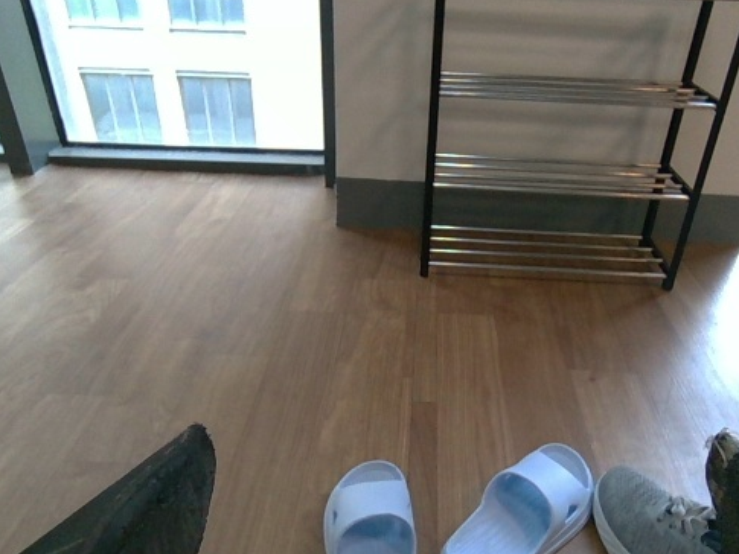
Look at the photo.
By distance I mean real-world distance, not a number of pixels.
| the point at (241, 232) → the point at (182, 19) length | 80.6 cm |
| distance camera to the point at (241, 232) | 139.6 cm |
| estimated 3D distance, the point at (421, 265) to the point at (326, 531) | 64.4 cm |
